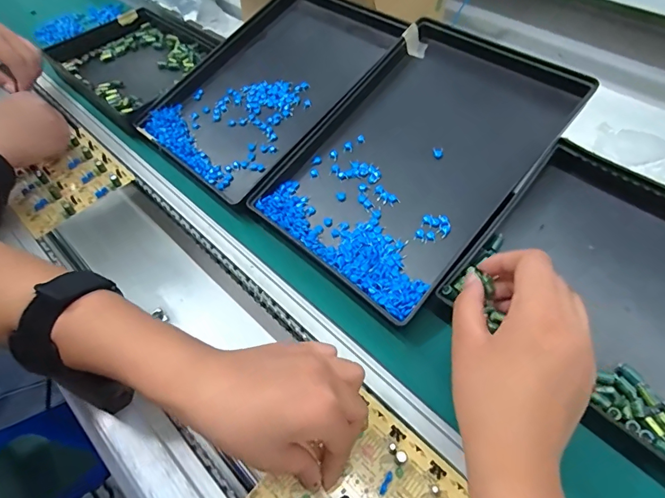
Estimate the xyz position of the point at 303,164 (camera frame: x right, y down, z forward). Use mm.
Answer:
(-31, -88, 433)

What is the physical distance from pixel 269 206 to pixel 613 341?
308mm

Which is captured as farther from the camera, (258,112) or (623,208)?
(258,112)

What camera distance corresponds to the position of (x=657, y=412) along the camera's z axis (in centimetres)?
29.5

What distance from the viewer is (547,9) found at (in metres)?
0.807

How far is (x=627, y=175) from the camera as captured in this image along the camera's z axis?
12.79 inches

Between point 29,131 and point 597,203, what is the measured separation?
55.0cm

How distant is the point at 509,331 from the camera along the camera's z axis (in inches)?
9.00

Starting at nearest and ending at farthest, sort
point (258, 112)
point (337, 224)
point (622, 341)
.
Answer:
point (622, 341) → point (337, 224) → point (258, 112)

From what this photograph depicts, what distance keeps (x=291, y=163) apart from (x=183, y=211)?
128 millimetres

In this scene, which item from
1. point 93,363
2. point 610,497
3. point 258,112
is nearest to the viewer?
point 93,363

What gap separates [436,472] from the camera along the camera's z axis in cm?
30.2

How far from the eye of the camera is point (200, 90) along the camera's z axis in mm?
507

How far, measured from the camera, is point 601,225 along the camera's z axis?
347 mm

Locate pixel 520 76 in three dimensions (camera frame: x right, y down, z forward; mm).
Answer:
(185, -171, 413)

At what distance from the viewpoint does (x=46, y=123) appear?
17.03 inches

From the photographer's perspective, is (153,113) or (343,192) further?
(153,113)

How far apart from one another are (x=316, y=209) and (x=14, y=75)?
44.9 cm

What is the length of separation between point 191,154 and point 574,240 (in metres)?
0.388

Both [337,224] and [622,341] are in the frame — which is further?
[337,224]

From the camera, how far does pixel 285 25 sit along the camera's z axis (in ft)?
1.764

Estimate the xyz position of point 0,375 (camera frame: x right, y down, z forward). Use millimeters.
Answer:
(-398, 151, 500)

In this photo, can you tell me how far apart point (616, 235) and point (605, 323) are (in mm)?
72
